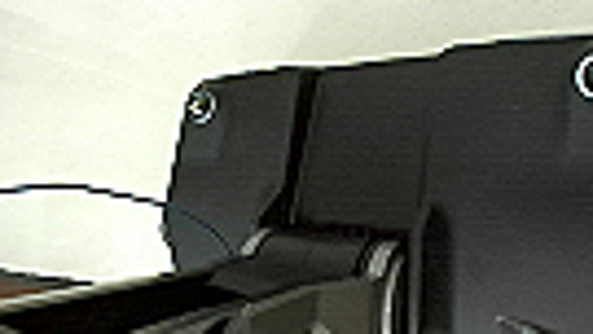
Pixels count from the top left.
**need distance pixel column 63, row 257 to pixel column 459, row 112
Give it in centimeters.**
Just about 133.4 cm.

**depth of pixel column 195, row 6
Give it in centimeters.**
Approximately 109.9 cm.

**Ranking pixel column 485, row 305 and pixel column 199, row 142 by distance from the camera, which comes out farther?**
Pixel column 199, row 142.

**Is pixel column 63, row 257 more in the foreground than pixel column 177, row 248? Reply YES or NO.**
NO

